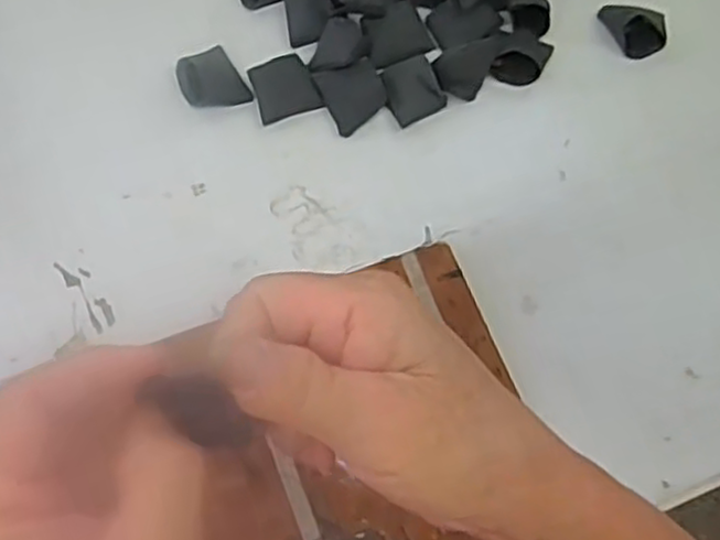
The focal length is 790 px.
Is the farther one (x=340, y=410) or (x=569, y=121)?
(x=569, y=121)

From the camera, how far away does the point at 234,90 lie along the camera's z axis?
495mm

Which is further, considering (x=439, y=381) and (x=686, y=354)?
(x=686, y=354)

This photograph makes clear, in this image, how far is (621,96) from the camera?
1.764 ft

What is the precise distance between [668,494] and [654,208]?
0.175 m

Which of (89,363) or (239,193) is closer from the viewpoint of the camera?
(89,363)

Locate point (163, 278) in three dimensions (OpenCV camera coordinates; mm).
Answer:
(-116, 5, 457)

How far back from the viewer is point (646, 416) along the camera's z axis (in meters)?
0.465

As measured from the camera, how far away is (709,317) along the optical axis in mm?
491

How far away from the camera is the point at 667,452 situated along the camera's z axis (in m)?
0.459

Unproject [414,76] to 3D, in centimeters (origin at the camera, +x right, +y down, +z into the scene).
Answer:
(3.3, -12.1, 50.3)

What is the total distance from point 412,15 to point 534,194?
0.140 metres

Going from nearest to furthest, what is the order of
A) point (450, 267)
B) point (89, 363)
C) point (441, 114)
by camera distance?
1. point (89, 363)
2. point (450, 267)
3. point (441, 114)

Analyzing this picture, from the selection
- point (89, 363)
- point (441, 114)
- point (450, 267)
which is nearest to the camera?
point (89, 363)

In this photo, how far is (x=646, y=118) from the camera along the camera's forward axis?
0.537 m

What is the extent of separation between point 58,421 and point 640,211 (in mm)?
414

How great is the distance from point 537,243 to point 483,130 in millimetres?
81

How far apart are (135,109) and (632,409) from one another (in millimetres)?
352

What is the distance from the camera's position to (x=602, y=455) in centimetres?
45.4

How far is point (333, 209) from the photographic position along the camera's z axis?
0.484 meters

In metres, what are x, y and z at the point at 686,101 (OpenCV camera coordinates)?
(0.212, -0.110, 0.542)

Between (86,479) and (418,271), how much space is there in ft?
0.962

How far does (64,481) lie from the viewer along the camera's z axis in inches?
7.37
